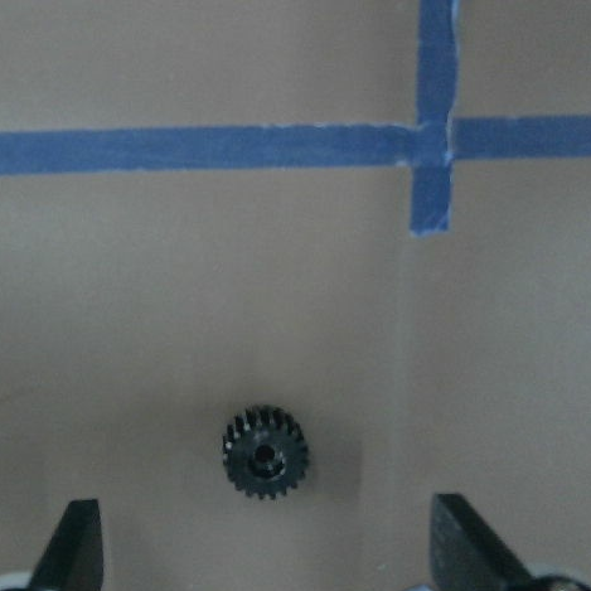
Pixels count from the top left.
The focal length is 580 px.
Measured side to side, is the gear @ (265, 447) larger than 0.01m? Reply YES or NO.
YES
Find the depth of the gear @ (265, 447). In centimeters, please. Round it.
15cm, roughly.
